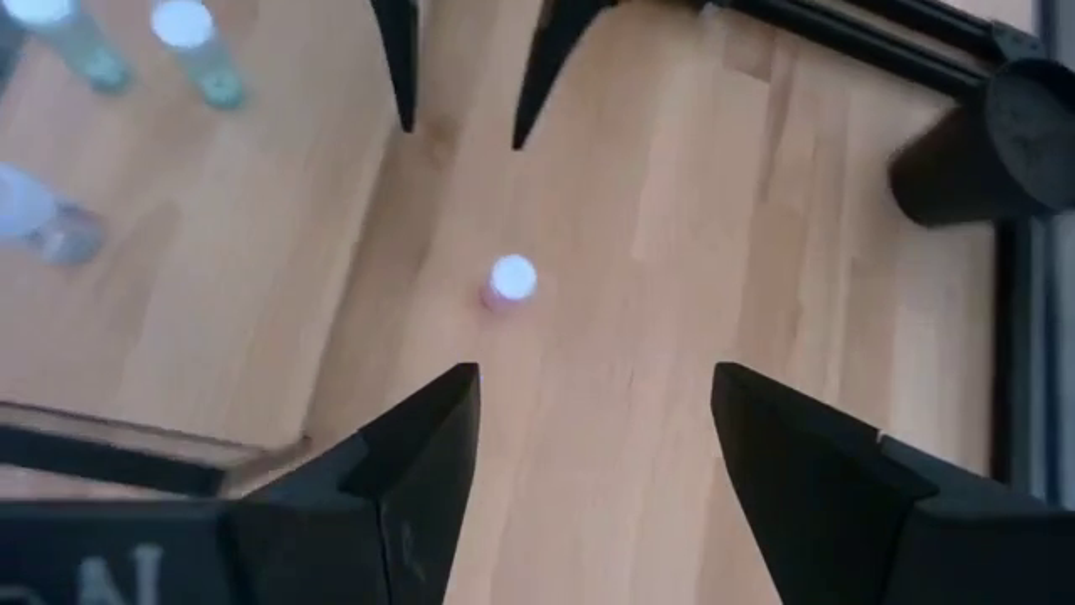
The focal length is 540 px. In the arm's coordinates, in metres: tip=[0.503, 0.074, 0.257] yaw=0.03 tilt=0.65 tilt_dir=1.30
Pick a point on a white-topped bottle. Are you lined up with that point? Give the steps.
White-topped bottle: at (46, 226)
Spot straight below the gripper: (469, 427)
Error right in the image ≈ -0.205 m
Error up in the image ≈ 0.083 m
Image right, in the arm's axes = (cos(yaw), sin(yaw)) = (cos(0.03), sin(0.03)) = (1.000, 0.030)
Image up, in the arm's axes = (-sin(yaw), cos(yaw)) = (-0.030, 1.000)
Move = error right × image right + error up × image up = -0.205 × (1.000, 0.030) + 0.083 × (-0.030, 1.000) = (-0.207, 0.077) m
New position = tip + move = (0.503, 0.074) + (-0.207, 0.077) = (0.296, 0.151) m
Distance to move = √((-0.207)² + 0.077²) = 0.221 m
Lined up (within 0.02 m)? 0.221 ≥ 0.02, so no
